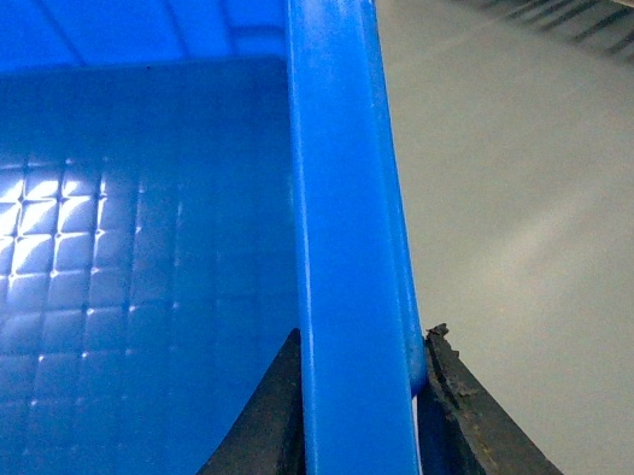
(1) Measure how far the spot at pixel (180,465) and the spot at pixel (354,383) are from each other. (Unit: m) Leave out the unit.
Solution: 0.167
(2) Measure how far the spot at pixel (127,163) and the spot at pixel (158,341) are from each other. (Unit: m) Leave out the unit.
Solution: 0.101
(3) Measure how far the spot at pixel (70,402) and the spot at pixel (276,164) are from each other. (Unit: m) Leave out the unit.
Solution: 0.151
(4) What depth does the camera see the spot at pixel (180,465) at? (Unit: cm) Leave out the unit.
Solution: 20.6
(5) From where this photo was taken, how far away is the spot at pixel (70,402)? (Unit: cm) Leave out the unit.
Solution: 22.1
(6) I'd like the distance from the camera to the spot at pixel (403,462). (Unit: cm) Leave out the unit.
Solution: 7.0
